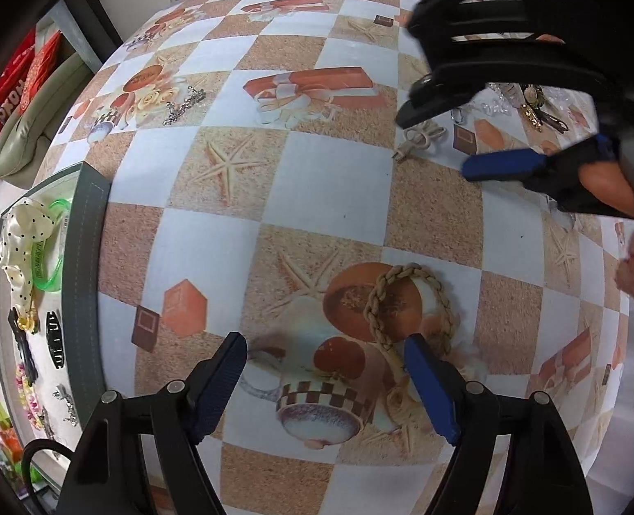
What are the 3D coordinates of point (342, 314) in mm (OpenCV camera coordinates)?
(13, 29, 126)

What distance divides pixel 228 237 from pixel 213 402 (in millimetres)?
88

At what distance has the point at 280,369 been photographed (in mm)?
120

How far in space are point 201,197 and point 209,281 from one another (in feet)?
0.167

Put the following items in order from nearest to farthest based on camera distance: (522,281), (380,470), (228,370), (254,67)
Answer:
(228,370), (380,470), (522,281), (254,67)

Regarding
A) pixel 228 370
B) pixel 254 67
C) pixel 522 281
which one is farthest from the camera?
pixel 254 67

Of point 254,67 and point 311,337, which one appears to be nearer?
point 311,337

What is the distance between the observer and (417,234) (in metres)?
0.134

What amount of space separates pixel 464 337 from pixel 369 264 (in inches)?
2.85

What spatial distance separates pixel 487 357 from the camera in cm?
12.1

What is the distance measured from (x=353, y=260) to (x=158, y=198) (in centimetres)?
12.8

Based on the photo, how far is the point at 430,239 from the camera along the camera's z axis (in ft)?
0.439

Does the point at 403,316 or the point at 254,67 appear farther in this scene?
the point at 254,67

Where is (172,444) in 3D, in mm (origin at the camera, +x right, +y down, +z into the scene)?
(-38, 48, 44)

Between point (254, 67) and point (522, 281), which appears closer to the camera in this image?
point (522, 281)

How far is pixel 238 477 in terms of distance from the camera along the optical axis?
10.5cm

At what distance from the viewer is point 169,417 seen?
0.172ft

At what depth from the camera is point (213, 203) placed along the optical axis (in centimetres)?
13.7

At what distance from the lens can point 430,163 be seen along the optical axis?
143mm

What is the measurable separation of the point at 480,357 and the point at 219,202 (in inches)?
7.16

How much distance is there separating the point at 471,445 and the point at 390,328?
8.4cm

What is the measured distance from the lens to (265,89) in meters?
0.154

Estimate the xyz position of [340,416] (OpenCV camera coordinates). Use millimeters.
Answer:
(12, 85, 115)
